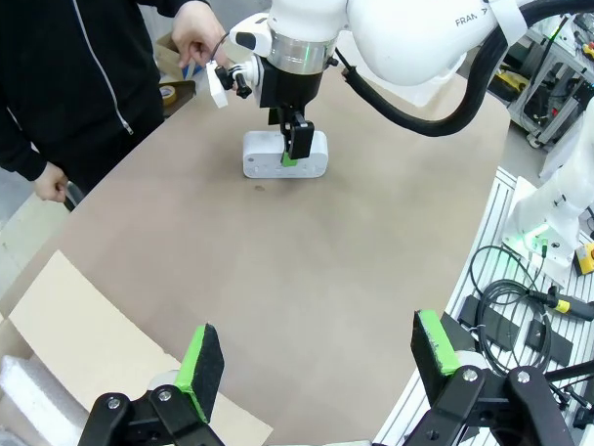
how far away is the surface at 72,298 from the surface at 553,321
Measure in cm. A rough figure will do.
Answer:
94
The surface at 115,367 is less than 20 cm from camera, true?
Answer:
no
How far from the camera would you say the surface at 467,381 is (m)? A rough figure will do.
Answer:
0.09
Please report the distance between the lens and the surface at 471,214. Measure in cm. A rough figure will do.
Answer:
60
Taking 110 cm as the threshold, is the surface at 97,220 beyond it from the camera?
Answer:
no
